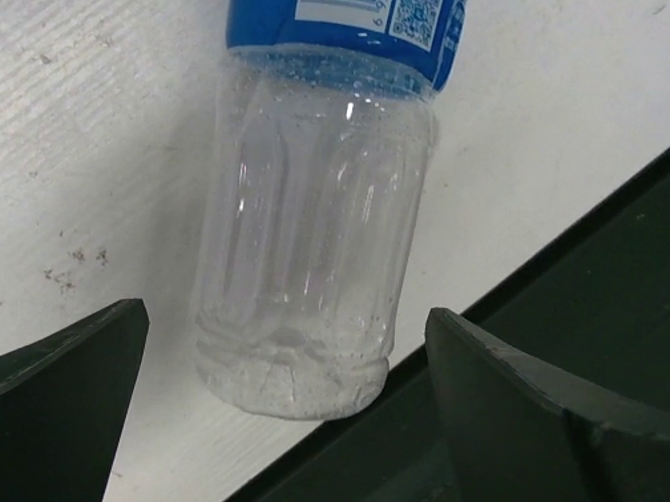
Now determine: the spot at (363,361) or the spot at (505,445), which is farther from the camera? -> the spot at (363,361)
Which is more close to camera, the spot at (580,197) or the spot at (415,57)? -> the spot at (415,57)
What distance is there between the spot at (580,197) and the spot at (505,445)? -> 0.17 m
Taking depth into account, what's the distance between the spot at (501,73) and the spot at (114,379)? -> 0.17 m
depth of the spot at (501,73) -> 0.21 m
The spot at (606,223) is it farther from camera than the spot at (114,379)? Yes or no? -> yes
